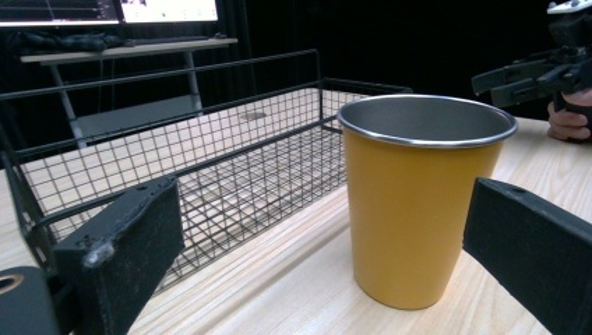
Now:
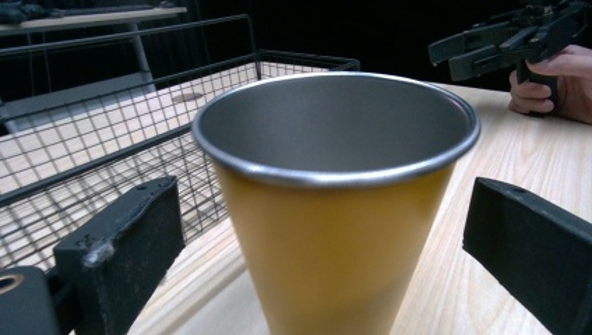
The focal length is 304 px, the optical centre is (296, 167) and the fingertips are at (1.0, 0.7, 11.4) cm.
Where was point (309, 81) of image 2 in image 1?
[393, 101]
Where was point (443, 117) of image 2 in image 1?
[492, 123]
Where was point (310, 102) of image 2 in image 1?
[390, 118]
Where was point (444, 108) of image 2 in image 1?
[493, 117]
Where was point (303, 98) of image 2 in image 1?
[386, 114]
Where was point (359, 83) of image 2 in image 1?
[430, 103]
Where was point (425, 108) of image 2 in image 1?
[479, 119]
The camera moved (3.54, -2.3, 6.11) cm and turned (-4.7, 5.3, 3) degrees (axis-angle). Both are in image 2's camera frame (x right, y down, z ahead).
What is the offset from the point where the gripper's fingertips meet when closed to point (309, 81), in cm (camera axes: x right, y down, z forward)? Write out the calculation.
Same point in image 1: (393, 101)
Lens distortion: small
With the camera's turn undone = (393, 101) rotated by (4.7, -5.3, -3) degrees = (360, 72)
Parallax in x = 360 − 309 = 51 px
Pixels from centre = 360 − 296 = 64 px
Depth = (focal length × move right − pixels from centre × move ahead) / parallax = (304 × 3.54 − 64 × 6.11) / 51 = (1076.16 − 391.04) / 51 = 685.12 / 51 = 13.4 cm
Right of the camera = (x − centre x) × depth / focal length = (309 − 296) × 13.4 / 304 = 0.6 cm
Down from the camera = (y − centre y) × depth / focal length = (81 − 167) × 13.4 / 304 = -3.8 cm
Offset = (right, down, depth) − fingertips = (0.6, -3.8, 13.4) − (1.0, 0.7, 11.4) = (-0.4, -4.5, 2.0) cm
Between the fingers? no
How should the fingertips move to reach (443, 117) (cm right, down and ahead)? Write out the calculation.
Same point in image 1: (492, 123)
Lens distortion: small
With the camera's turn undone = (492, 123) rotated by (4.7, -5.3, -3) degrees = (454, 91)
Parallax in y = 91 − 117 = -26 px
Pixels from centre = 91 − 167 = -76 px
Depth = (focal length × move down − pixels from centre × move ahead) / parallax = (304 × (-2.3) − (-76) × 6.11) / (-26) = (-699.2 − (-464.36)) / (-26) = -234.84 / (-26) = 9.0 cm
Right of the camera = (x − centre x) × depth / focal length = (443 − 296) × 9.0 / 304 = 4.4 cm
Down from the camera = (y − centre y) × depth / focal length = (117 − 167) × 9.0 / 304 = -1.5 cm
Offset = (right, down, depth) − fingertips = (4.4, -1.5, 9.0) − (1.0, 0.7, 11.4) = (3.4, -2.2, -2.4) cm
Between the fingers? no
